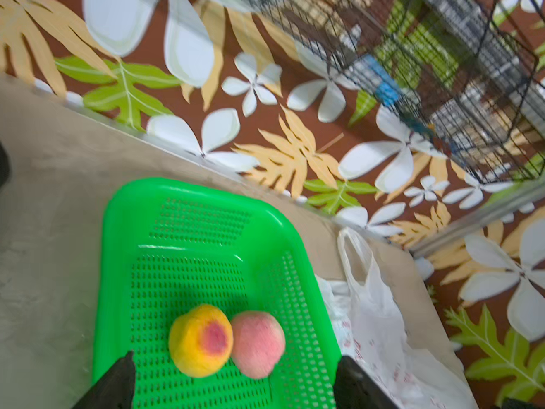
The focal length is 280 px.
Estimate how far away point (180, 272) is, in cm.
38.4
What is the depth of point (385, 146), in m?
0.572
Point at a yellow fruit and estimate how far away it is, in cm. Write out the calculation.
Location: (201, 333)
Endpoints: (171, 357), (231, 327)
Apparent span = sqrt((231 - 171)^2 + (357 - 327)^2) = 67 px
Real span: about 6.8 cm
Depth = focal length * real span / apparent span = 280 * 6.8 / 67 = 28.4 cm
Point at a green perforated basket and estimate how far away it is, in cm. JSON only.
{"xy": [198, 245], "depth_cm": 41.0}
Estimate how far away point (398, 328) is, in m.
0.534
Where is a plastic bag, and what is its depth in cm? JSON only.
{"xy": [433, 397], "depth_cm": 41.5}
